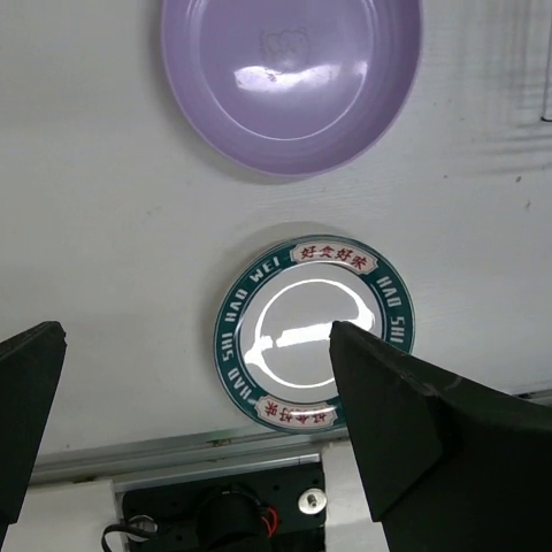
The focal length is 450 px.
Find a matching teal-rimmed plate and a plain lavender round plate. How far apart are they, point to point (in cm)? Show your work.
Matching teal-rimmed plate: at (312, 282), depth: about 39.1 cm
Plain lavender round plate: at (291, 85), depth: about 35.5 cm
Difference across the image: about 15.8 cm
Depth difference = 39.1 - 35.5 = 3.6 cm
Total distance = sqrt(difference across the image^2 + depth difference^2) = sqrt(15.8^2 + 3.6^2) = 16.2 cm
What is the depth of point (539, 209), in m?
0.41
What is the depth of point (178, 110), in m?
0.35
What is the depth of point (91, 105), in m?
0.35
